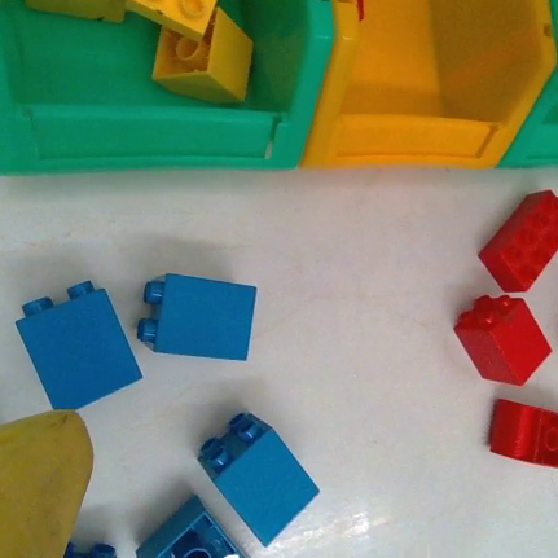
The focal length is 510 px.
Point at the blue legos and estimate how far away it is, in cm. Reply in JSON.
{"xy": [200, 317], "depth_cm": 20.7}
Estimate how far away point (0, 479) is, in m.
0.07
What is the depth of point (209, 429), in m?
0.23
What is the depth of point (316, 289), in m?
0.27
